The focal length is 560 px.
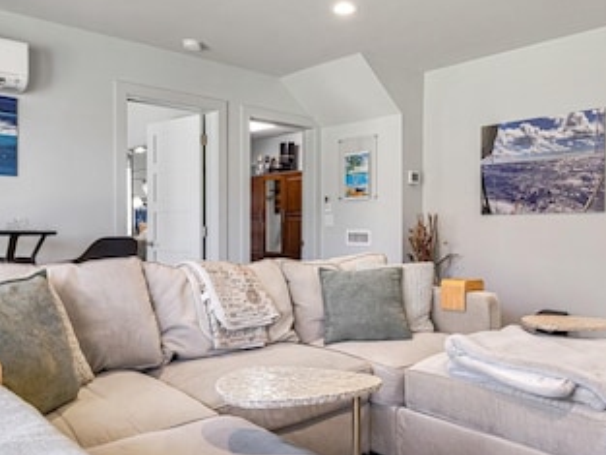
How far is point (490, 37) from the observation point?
4.03m

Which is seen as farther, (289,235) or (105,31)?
(289,235)

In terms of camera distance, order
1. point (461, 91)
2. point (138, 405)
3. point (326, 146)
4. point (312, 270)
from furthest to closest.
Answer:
point (326, 146) → point (461, 91) → point (312, 270) → point (138, 405)

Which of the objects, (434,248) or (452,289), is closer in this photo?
(452,289)

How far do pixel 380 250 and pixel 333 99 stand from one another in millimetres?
1442

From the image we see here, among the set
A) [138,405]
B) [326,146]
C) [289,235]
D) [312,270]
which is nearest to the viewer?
[138,405]

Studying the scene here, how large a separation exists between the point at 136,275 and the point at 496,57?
3360mm

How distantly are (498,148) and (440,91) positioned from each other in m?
0.80

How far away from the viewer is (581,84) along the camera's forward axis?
386 centimetres

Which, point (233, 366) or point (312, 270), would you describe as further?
point (312, 270)

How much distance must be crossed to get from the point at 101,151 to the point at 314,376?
297cm

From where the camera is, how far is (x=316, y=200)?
5.54 meters

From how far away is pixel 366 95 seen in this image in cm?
485

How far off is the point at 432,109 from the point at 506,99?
2.38ft

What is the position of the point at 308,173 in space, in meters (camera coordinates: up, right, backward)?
(0.53, 0.07, -5.54)

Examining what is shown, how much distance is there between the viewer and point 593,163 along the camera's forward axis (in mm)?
3810

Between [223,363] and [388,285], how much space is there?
40.4 inches

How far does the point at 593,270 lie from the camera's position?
3820 millimetres

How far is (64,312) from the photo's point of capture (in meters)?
2.12

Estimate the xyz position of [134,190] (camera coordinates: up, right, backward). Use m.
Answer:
(0.46, -2.13, -7.20)

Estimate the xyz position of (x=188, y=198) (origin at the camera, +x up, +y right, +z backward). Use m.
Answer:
(0.25, -1.00, -4.96)

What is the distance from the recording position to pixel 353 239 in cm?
526

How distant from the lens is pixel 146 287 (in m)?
2.52
